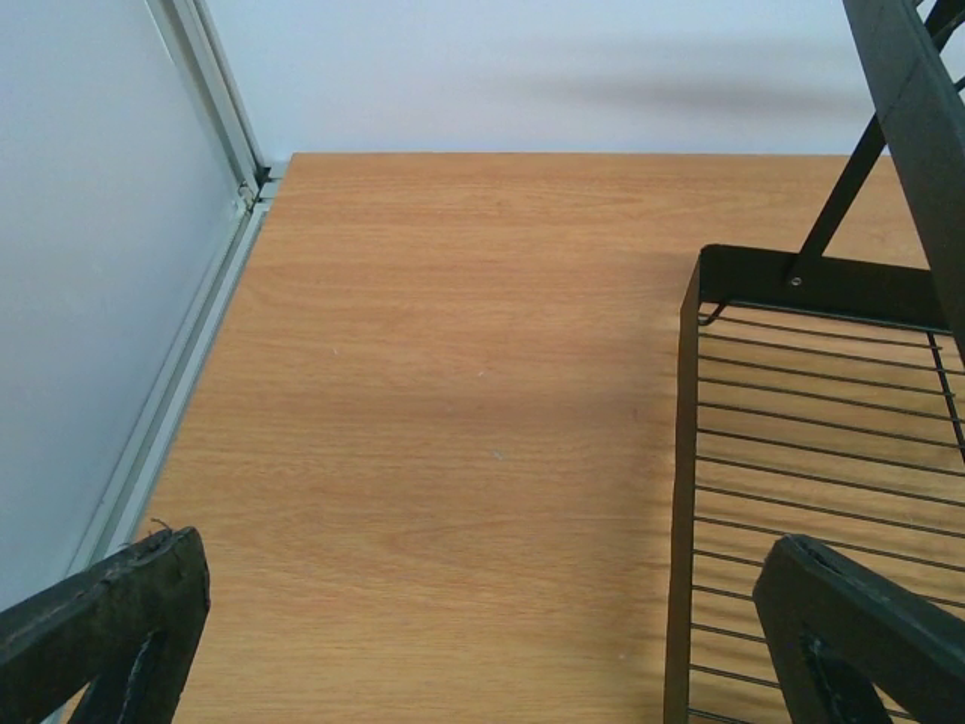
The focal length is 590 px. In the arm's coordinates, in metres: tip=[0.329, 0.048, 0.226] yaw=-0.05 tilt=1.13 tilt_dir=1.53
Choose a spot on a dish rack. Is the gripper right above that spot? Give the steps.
Dish rack: pixel (822, 373)
Spot straight below the gripper: below the picture
Offset right in the picture ~ 0.212 m
Offset up in the picture ~ 0.198 m
Picture right, in the arm's axes = (cos(yaw), sin(yaw)) = (cos(-0.05), sin(-0.05)) = (0.999, -0.050)
Picture up, in the arm's axes = (-sin(yaw), cos(yaw)) = (0.050, 0.999)
Move = offset right * picture right + offset up * picture up = 0.212 * (0.999, -0.050) + 0.198 * (0.050, 0.999) = (0.222, 0.187) m
Goal = tip + move = (0.329, 0.048) + (0.222, 0.187) = (0.551, 0.235) m
Length of the move = sqrt(0.222**2 + 0.187**2) = 0.290 m
Lined up (within 0.02 m)? 0.290 >= 0.02, so no
